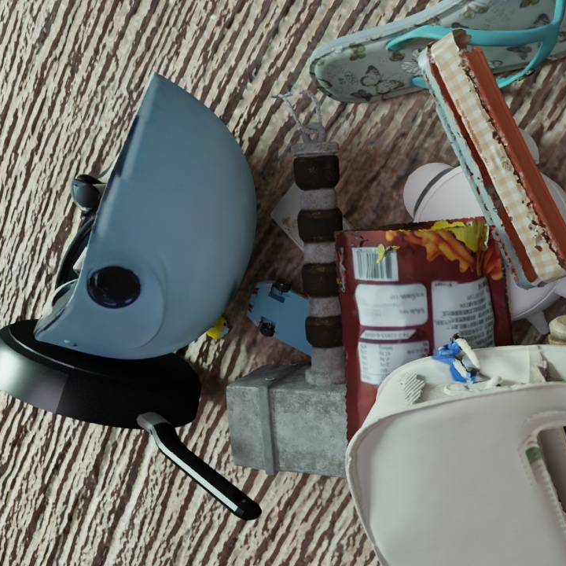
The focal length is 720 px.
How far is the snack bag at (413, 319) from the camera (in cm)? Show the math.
Endpoints: (349, 230), (349, 440)
True span ≈ 15.2 cm
Span in the image = 440 - 230 = 210 px
Distance = focal length × true span / span in the image = 720 × 15.2 / 210 = 52.1 cm
